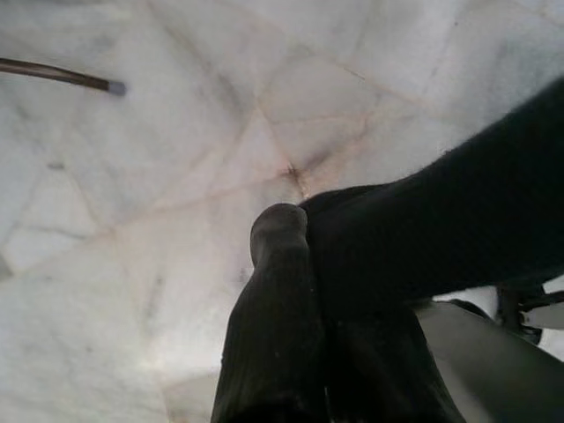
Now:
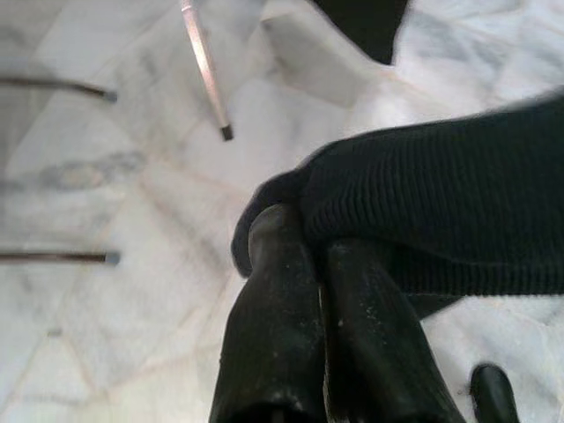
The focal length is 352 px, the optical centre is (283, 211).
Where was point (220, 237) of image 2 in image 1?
[241, 74]
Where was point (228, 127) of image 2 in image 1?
out of view
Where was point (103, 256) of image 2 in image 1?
[107, 84]
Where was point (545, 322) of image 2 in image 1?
out of view
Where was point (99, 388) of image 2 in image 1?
[105, 224]
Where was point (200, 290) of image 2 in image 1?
[216, 132]
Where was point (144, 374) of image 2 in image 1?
[153, 214]
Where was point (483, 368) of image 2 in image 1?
hidden
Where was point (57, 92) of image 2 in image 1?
out of view
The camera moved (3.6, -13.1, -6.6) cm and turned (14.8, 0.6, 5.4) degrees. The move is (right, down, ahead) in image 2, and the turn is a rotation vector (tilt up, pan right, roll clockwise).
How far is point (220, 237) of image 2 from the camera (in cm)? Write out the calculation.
In image 1: (241, 74)
Lens distortion: small
Corrected for the turn = (241, 74) rotated by (-14.8, -0.6, -5.4) degrees = (232, 175)
Disparity in y = 175 − 237 = -62 px
Pixels from centre = 175 − 211 = -36 px
Depth = (focal length × move down − pixels from centre × move ahead) / disparity = (352 × (-13.1) − (-36) × (-6.6)) / (-62) = (-4611.2 − 237.6) / (-62) = -4848.8 / (-62) = 78.2 cm
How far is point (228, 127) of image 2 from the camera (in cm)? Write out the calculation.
In image 1: out of view, so can't triangulate
Estimated depth ≈ 82.6 cm
